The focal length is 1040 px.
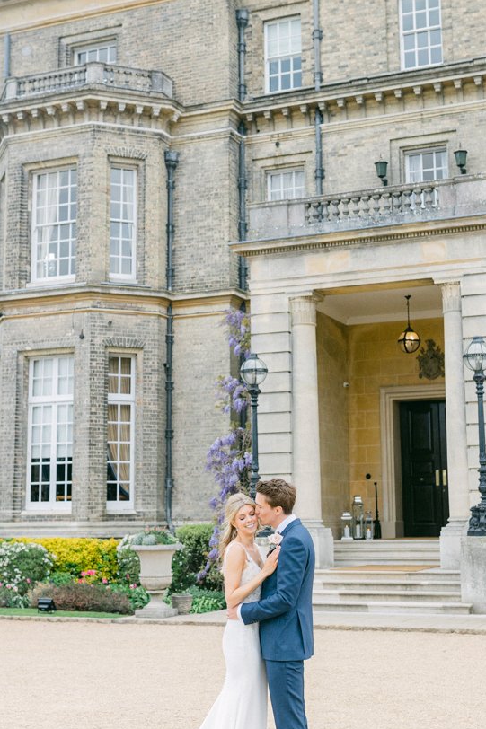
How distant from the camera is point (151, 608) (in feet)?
53.6

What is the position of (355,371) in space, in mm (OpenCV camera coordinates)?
(2472, 148, 22881)

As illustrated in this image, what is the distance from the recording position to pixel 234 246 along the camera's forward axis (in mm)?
18892

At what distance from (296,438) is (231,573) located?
12739 millimetres

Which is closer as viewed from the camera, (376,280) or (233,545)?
(233,545)

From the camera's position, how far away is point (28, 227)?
23073mm

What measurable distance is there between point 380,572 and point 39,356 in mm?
9389

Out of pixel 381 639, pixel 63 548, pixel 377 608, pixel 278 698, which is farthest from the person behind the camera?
pixel 63 548

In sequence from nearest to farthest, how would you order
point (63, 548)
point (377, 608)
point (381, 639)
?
1. point (381, 639)
2. point (377, 608)
3. point (63, 548)

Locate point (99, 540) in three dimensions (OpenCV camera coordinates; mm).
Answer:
(-2821, 3449, 20618)

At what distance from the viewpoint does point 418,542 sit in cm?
1948

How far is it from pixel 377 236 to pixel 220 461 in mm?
5672

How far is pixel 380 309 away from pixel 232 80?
6383 millimetres

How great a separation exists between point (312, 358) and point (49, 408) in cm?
668

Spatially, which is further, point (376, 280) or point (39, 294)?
point (39, 294)

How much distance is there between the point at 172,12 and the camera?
24.0 m

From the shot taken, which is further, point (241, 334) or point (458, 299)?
point (241, 334)

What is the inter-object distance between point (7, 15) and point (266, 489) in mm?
23053

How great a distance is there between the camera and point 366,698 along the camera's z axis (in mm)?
9191

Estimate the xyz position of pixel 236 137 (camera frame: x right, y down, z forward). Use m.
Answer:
(-0.14, -5.08, 23.31)

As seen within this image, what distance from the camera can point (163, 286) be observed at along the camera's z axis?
22.9m

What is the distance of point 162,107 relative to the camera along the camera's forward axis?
74.5ft

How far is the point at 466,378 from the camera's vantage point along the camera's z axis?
17095 millimetres
